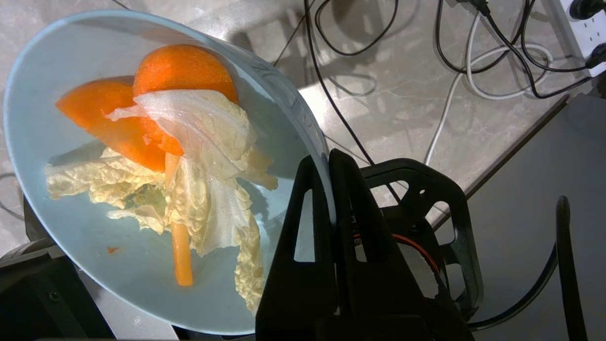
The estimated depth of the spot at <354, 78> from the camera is 655 millimeters.
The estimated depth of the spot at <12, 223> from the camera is 793 millimeters.
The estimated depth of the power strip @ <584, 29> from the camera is 589 millimeters.
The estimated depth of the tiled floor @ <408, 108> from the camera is 684 millimeters.
